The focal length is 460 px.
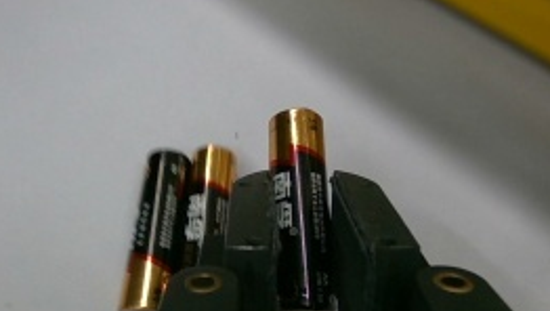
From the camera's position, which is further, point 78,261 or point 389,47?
point 389,47

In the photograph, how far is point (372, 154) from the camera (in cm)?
15.2

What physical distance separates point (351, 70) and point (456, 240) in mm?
72

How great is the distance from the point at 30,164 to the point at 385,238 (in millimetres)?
124

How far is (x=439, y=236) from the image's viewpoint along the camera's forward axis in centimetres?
13.7

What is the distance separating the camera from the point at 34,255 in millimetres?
131

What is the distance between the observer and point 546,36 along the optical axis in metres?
0.161

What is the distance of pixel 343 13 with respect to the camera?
189mm

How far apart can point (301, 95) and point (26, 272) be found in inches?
4.14

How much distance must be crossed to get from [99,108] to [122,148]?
0.020 meters

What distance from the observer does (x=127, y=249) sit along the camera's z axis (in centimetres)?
13.3

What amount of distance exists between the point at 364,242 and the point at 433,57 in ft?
0.403

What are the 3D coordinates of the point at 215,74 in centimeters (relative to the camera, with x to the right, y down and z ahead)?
(-2.2, -3.0, 17.1)

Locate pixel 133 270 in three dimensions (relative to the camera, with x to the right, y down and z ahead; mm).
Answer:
(-38, 31, 120)

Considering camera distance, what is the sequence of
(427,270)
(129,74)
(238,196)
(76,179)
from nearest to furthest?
(427,270) < (238,196) < (76,179) < (129,74)

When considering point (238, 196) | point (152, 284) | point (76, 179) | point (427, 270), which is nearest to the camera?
point (427, 270)

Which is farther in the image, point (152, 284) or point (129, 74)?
point (129, 74)

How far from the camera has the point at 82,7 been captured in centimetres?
19.0

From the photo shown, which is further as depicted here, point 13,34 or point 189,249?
point 13,34

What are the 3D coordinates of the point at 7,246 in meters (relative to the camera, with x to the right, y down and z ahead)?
(-0.080, 0.027, 0.133)

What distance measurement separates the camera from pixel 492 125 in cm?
15.9

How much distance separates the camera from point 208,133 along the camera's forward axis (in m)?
0.156

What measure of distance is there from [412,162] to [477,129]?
0.092 ft
